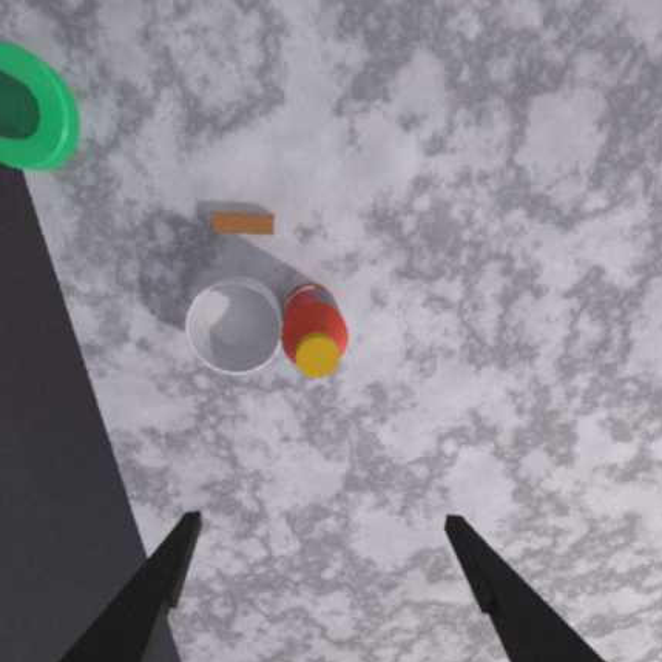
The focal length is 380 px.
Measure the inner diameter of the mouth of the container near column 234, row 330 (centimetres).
8
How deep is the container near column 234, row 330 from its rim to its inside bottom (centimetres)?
5
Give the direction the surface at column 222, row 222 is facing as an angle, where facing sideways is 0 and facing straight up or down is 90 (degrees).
90
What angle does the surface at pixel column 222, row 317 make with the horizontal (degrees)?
0
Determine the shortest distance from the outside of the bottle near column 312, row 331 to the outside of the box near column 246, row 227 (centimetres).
6
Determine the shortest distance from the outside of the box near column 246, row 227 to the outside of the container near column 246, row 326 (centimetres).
4
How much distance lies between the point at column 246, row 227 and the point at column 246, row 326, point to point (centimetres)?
10
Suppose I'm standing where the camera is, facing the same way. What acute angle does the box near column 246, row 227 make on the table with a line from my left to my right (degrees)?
4
